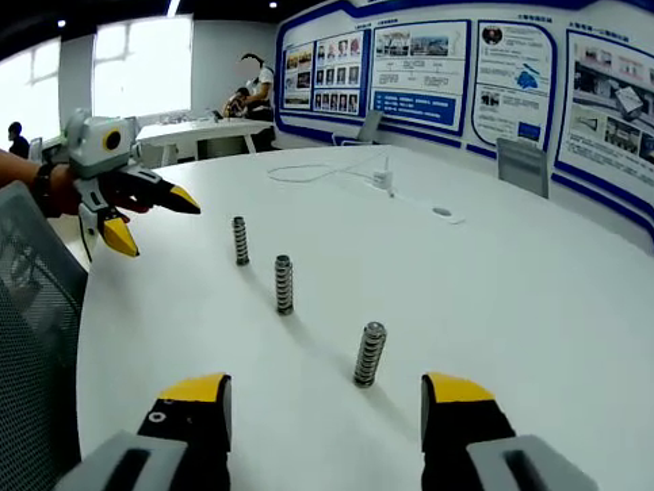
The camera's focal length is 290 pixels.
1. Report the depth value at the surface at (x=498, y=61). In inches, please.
~60.3 in
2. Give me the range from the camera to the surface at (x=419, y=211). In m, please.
~0.522 m
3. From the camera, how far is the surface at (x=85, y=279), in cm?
~27.7 cm
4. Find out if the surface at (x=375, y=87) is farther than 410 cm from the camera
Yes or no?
No
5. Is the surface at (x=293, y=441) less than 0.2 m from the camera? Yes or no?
Yes
